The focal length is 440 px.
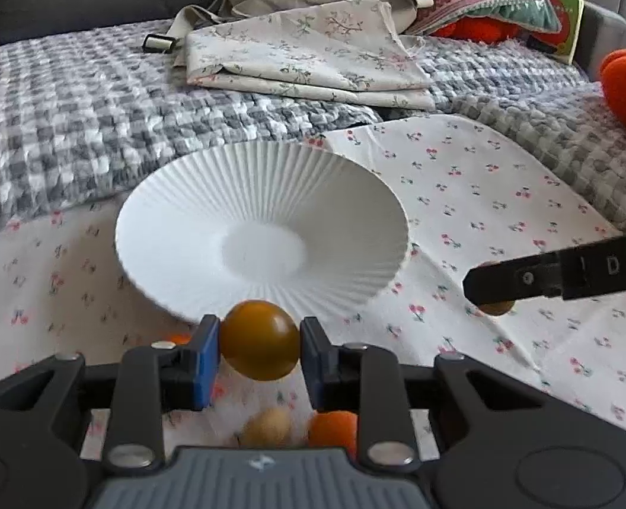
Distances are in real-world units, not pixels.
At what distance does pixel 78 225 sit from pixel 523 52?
2.682 feet

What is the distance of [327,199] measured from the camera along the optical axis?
0.371 meters

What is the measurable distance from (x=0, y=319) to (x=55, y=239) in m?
0.090

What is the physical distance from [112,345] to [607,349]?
0.367 metres

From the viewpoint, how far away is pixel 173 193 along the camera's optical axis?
349mm

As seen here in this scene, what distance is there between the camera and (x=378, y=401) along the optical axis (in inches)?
3.21

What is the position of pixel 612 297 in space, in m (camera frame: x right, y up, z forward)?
(0.266, -0.043, 0.325)

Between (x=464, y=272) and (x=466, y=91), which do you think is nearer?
(x=464, y=272)

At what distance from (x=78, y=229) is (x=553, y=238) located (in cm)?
43.1

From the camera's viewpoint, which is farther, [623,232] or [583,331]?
[623,232]

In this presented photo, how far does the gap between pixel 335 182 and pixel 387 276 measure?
12.3cm

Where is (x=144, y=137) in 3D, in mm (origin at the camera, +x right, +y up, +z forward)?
(-160, 112, 391)

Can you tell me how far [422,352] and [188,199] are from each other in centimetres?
22.0

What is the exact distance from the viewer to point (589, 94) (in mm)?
553

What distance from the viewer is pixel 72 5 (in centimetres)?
63.3

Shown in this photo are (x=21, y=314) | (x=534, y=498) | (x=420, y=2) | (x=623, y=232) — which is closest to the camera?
(x=534, y=498)

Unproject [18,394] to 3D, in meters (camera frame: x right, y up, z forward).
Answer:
(-0.059, -0.030, 0.072)

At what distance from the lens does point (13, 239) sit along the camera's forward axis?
1.058 feet

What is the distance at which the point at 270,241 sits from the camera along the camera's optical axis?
35.3 centimetres

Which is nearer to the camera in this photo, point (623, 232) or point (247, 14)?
point (623, 232)

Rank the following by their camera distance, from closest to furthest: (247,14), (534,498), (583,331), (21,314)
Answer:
(534,498) → (21,314) → (583,331) → (247,14)

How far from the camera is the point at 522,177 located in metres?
0.425

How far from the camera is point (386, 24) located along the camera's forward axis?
57.9cm
